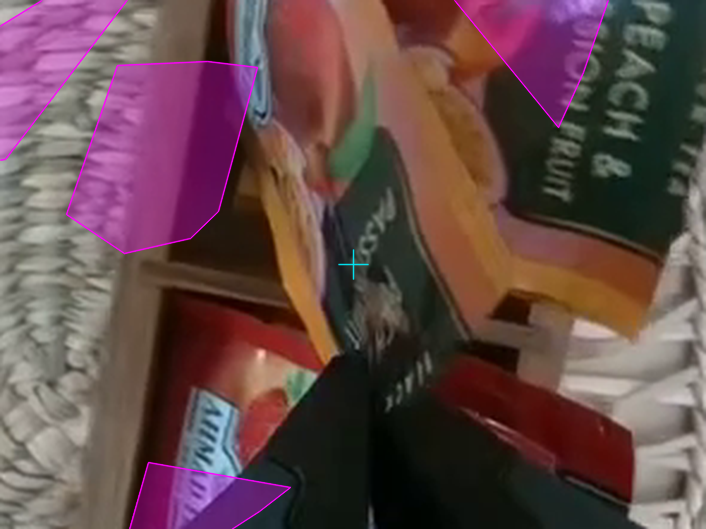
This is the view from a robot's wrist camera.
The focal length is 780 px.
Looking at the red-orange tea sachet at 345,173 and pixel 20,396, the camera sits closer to the red-orange tea sachet at 345,173.
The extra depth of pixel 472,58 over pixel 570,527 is 5 centimeters.
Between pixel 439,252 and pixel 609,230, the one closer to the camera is pixel 439,252.
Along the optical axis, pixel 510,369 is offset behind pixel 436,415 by 5 centimeters.
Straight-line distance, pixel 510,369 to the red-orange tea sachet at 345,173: 5 centimeters.
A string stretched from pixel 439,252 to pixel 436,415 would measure 2 centimeters.
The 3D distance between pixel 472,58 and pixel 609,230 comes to 3 centimeters.
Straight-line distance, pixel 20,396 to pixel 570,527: 15 centimeters.
